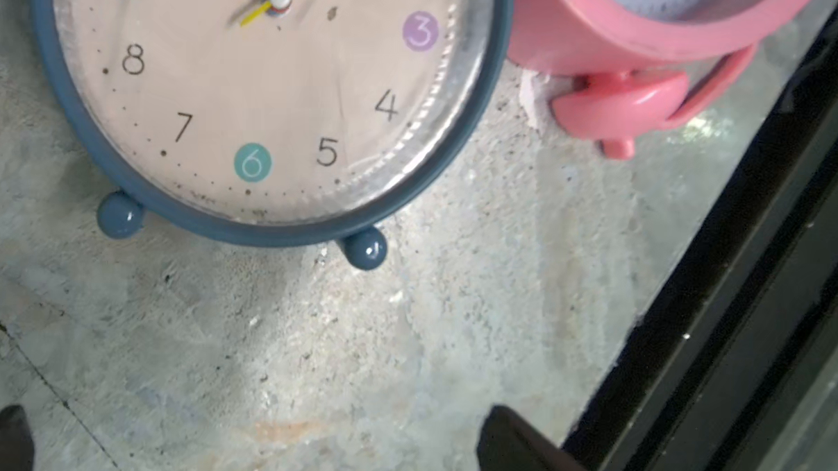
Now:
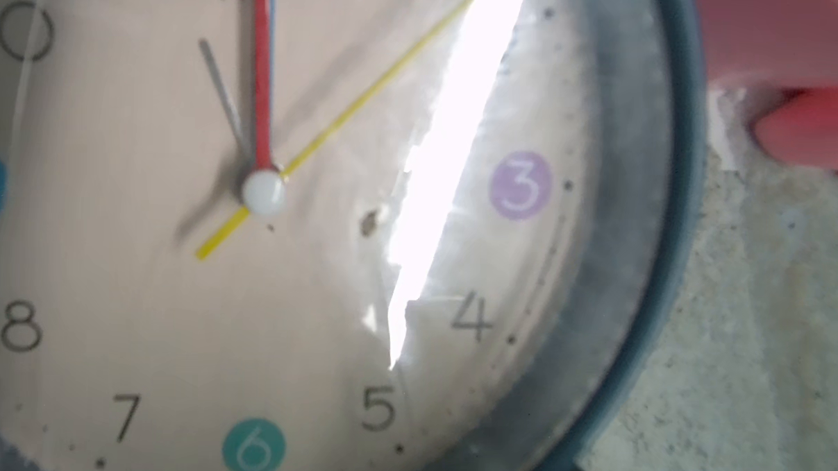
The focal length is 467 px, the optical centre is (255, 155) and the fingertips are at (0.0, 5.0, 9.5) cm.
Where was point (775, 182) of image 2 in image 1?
[562, 144]
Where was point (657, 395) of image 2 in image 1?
[463, 272]
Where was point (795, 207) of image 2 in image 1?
[572, 167]
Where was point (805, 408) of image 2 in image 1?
[563, 315]
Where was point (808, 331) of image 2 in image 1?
[572, 258]
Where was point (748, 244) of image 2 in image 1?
[539, 182]
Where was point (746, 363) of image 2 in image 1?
[527, 268]
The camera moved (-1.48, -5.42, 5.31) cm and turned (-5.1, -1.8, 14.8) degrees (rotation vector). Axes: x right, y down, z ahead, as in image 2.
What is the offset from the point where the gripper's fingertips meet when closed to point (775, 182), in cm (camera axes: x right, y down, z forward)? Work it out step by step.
Match in image 1: (562, 144)
Lens distortion: small
With the camera's turn undone = (562, 144) rotated by (5.1, 1.8, -14.8) degrees = (569, 19)
Parallax in x = 569 − 775 = -206 px
Pixels from centre = 569 − 255 = 314 px
Depth = (focal length × move right − pixels from centre × move ahead) / parallax = (467 × (-1.48) − 314 × 5.31) / (-206) = (-691.16 − 1667.34) / (-206) = -2358.5 / (-206) = 11.4 cm
Right of the camera = (x − centre x) × depth / focal length = (775 − 255) × 11.4 / 467 = 12.7 cm
Down from the camera = (y − centre y) × depth / focal length = (182 − 155) × 11.4 / 467 = 0.7 cm
Offset = (right, down, depth) − fingertips = (12.7, 0.7, 11.4) − (0.0, 5.0, 9.5) = (12.7, -4.3, 1.9) cm
If I closed now, would that point be between the fingertips? no
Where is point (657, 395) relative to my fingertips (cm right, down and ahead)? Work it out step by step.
Match in image 1: (463, 272)
Lens distortion: small
With the camera's turn undone = (463, 272) rotated by (5.1, 1.8, -14.8) degrees = (496, 172)
Parallax in y = 172 − 395 = -223 px
Pixels from centre = 172 − 155 = 17 px
Depth = (focal length × move down − pixels from centre × move ahead) / parallax = (467 × (-5.42) − 17 × 5.31) / (-223) = (-2531.14 − 90.27) / (-223) = -2621.41 / (-223) = 11.8 cm
Right of the camera ≈ 10.2 cm
Down from the camera ≈ 5.6 cm
Offset = (right, down, depth) − fingertips = (10.2, 5.6, 11.8) − (0.0, 5.0, 9.5) = (10.2, 0.6, 2.3) cm
If I closed now, would that point be between the fingertips? no
